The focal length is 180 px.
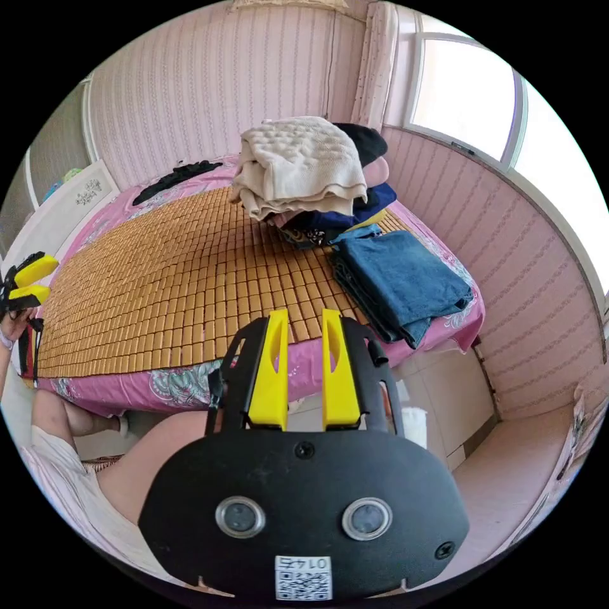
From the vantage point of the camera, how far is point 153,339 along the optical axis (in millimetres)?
292

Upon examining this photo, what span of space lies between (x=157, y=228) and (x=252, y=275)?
55.3 cm

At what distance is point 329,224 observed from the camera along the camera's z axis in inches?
13.47

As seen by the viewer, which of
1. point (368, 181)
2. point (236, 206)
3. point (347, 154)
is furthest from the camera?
point (236, 206)

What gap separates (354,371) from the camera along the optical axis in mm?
74

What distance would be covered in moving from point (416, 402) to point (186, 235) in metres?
1.21

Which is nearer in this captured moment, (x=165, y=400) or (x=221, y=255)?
(x=165, y=400)

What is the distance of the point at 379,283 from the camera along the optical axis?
0.33 metres

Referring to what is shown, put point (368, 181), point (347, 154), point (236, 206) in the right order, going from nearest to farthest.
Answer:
point (347, 154), point (368, 181), point (236, 206)

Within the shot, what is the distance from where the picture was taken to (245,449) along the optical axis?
1.70 inches

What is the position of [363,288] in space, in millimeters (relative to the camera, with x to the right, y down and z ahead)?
(121, -45, 353)

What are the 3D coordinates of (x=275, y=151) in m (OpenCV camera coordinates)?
(-0.057, -0.299, 0.255)

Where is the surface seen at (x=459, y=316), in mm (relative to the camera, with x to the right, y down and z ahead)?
(412, 16, 367)

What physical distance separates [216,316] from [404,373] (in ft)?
2.91

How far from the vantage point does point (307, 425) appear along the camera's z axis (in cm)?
65.6

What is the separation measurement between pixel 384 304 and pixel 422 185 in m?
1.31

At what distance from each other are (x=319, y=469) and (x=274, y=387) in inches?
1.48

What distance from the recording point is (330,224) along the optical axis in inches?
13.62

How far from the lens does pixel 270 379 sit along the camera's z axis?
72 millimetres

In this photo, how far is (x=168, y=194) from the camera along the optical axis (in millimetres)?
740

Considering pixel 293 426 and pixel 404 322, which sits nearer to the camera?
pixel 404 322

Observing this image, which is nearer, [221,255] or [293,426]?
[221,255]

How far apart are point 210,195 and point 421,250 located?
88.8cm
